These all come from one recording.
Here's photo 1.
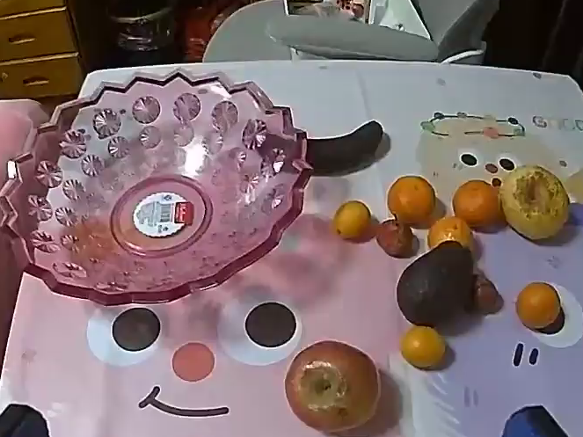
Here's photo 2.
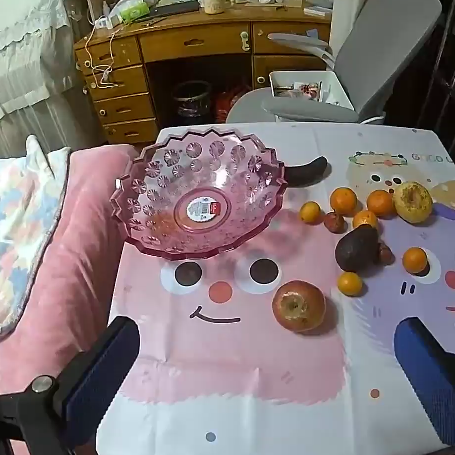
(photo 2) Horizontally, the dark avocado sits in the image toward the right.
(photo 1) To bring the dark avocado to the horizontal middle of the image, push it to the left.
